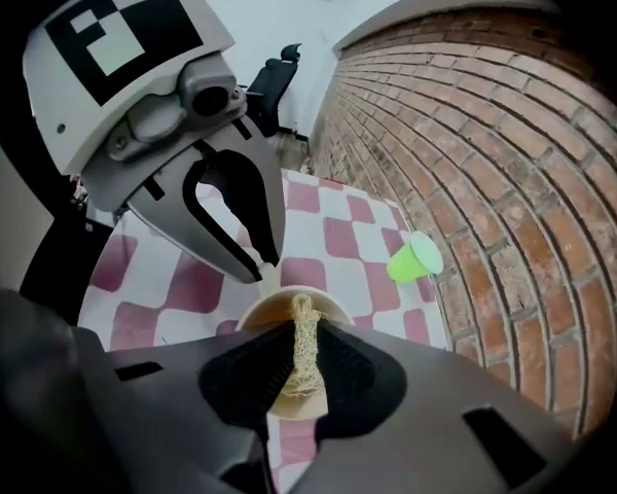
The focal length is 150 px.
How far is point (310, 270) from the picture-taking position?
224 mm

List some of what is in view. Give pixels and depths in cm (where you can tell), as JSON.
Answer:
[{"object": "cup", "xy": [282, 306], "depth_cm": 12.5}, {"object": "brick wall", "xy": [488, 133]}, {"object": "straw-coloured fibre scrubber", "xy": [303, 349], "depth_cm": 10.8}]

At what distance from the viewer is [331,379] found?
0.281ft

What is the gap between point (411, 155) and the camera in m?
0.385

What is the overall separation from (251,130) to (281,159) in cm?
204.0

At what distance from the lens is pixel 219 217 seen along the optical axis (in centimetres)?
22.1

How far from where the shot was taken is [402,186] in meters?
0.420

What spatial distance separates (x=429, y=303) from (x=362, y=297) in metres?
0.175

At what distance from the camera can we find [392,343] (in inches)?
2.66

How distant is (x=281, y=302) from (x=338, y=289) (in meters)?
0.121

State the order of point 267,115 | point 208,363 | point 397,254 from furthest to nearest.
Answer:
point 267,115, point 397,254, point 208,363

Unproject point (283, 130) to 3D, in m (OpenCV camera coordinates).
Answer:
(-0.407, -1.936, 2.193)

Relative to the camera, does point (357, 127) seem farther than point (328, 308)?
Yes

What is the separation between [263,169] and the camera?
9.5cm

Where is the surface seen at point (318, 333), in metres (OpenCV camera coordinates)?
(0.008, 0.065, 0.108)

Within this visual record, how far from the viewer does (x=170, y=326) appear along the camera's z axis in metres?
0.127

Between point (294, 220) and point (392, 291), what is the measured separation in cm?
21.2

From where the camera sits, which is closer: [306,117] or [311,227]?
[311,227]
